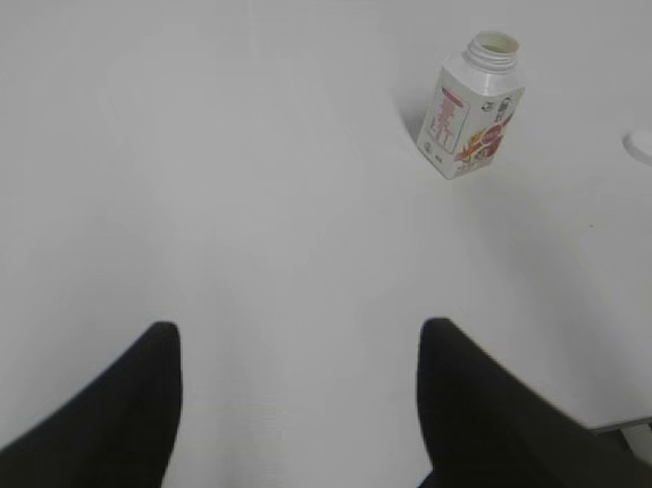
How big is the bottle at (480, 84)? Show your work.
True span ≈ 12.7 cm
Endpoints: (441, 173), (503, 33)
Apparent span = sqrt((503 - 441)^2 + (173 - 33)^2) = 153 px
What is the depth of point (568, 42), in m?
0.672
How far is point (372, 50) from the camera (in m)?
0.636
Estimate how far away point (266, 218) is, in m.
0.455
